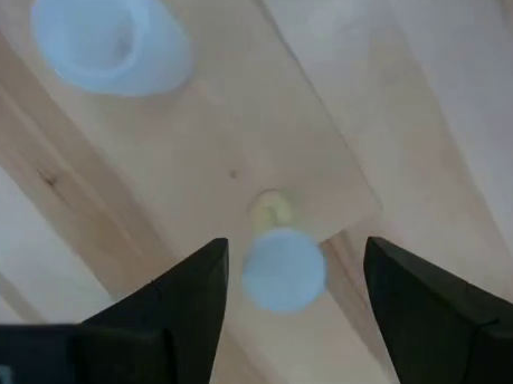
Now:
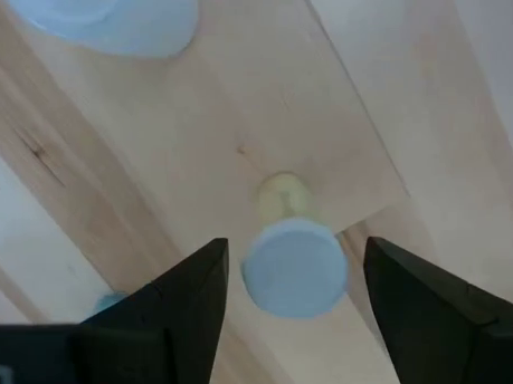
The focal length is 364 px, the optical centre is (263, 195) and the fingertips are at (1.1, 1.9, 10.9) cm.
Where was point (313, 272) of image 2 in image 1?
[298, 271]
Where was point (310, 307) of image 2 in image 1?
[295, 299]
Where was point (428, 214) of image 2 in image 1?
[401, 223]
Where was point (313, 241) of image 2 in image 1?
[298, 244]
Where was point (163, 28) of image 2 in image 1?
[167, 74]
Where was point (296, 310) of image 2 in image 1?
[284, 303]
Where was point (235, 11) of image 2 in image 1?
[225, 55]
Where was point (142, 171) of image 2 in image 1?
[145, 193]
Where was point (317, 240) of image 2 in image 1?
[302, 244]
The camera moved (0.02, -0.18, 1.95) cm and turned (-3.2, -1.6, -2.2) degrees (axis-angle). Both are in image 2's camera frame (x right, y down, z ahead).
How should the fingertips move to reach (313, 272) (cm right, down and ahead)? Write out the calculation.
In image 1: (298, 271)
Lens distortion: small
Corrected for the turn = (298, 271) rotated by (3.2, 1.6, 2.2) degrees = (305, 252)
Disparity in y = 252 - 272 = -20 px
Pixels from centre = 252 - 195 = 57 px
Depth = (focal length * move down - pixels from centre * move ahead) / disparity = (364 * (-0.18) - 57 * 1.95) / (-20) = (-65.52 - 111.15) / (-20) = -176.67 / (-20) = 8.8 cm
Right of the camera = (x - centre x) * depth / focal length = (313 - 263) * 8.8 / 364 = 1.2 cm
Down from the camera = (y - centre y) * depth / focal length = (272 - 195) * 8.8 / 364 = 1.9 cm
From the fingertips = (right, down, depth) - fingertips = (1.2, 1.9, 8.8) - (1.1, 1.9, 10.9) = (0.1, 0.0, -2.1) cm
Between the fingers? yes
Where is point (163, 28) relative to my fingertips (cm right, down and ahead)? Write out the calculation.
In image 1: (167, 74)
Lens distortion: small
Corrected for the turn = (167, 74) rotated by (3.2, 1.6, 2.2) degrees = (181, 48)
Disparity in y = 48 - 28 = 20 px
Pixels from centre = 48 - 195 = -147 px
Depth = (focal length * move down - pixels from centre * move ahead) / disparity = (364 * (-0.18) - (-147) * 1.95) / 20 = (-65.52 - (-286.65)) / 20 = 221.13 / 20 = 11.1 cm
Right of the camera = (x - centre x) * depth / focal length = (163 - 263) * 11.1 / 364 = -3.0 cm
Down from the camera = (y - centre y) * depth / focal length = (28 - 195) * 11.1 / 364 = -5.1 cm
From the fingertips = (right, down, depth) - fingertips = (-3.0, -5.1, 11.1) - (1.1, 1.9, 10.9) = (-4.1, -7.0, 0.2) cm
Between the fingers? no
